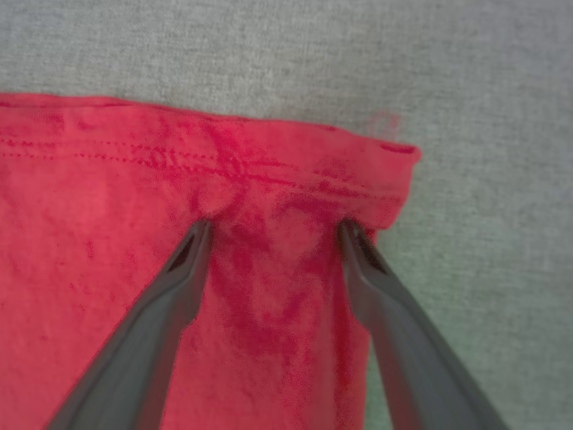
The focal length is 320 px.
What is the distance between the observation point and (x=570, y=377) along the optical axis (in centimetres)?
11.4

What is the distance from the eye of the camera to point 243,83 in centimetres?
12.0

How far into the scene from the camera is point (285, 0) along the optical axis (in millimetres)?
120

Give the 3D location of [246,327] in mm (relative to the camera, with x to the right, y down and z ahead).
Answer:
(-14, 40, 113)

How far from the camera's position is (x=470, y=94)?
118 millimetres

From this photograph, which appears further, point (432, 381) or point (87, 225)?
point (87, 225)

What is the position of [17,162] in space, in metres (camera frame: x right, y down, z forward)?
(-0.106, -0.021, 0.116)

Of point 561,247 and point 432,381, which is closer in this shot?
point 432,381

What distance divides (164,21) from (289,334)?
13.0cm

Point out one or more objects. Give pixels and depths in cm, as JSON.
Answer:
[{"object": "garment", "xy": [17, 240], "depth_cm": 11.4}]

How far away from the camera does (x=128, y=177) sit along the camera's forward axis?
114mm

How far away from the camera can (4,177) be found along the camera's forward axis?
11.6cm

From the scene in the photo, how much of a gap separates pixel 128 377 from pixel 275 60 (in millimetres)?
113

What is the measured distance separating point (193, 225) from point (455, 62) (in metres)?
0.11

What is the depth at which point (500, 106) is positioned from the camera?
11.8 centimetres

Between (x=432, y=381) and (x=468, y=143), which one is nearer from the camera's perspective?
(x=432, y=381)

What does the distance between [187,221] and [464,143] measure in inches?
4.15

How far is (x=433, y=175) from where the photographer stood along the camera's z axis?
0.12m
